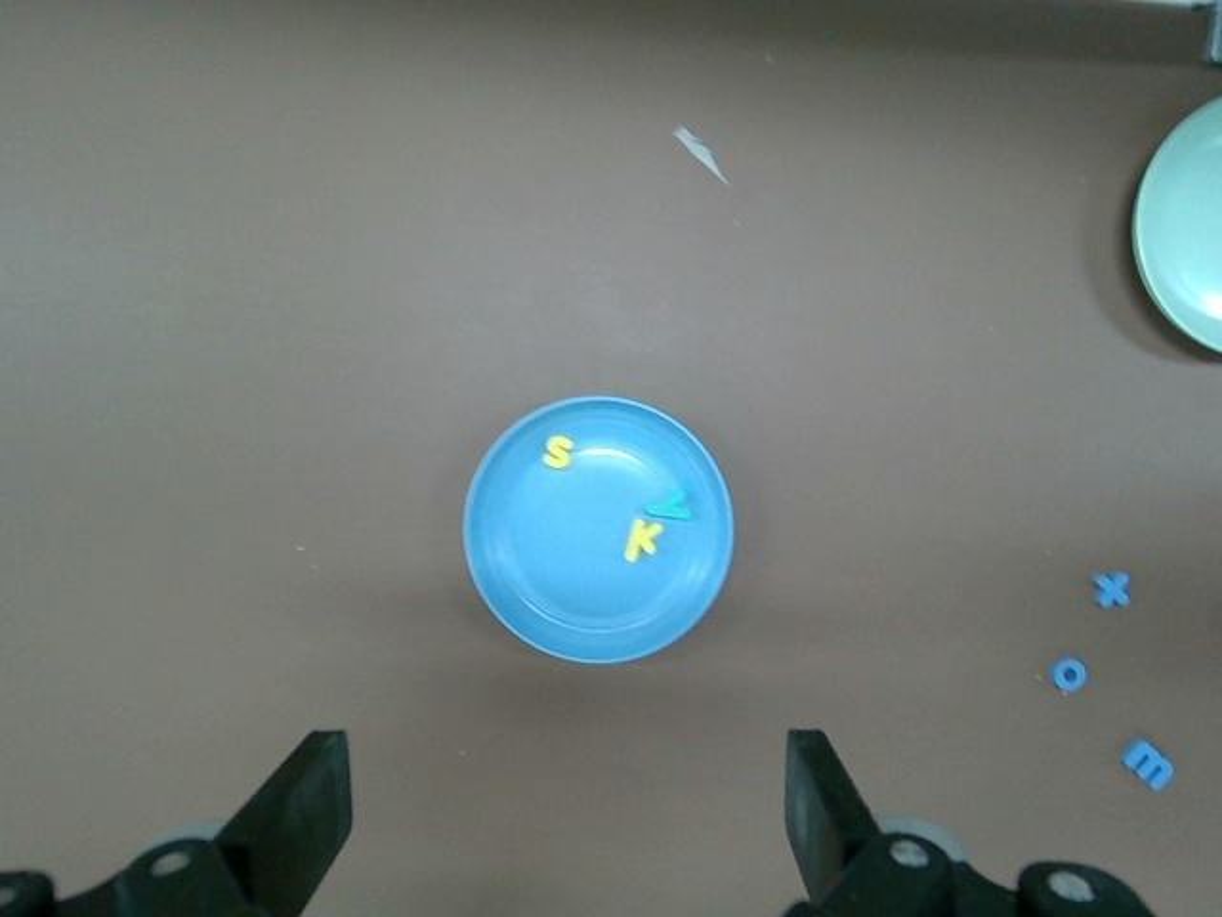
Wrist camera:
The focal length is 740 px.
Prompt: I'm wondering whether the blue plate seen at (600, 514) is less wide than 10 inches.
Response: Yes

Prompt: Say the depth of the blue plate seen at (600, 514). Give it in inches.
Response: 22.1 inches

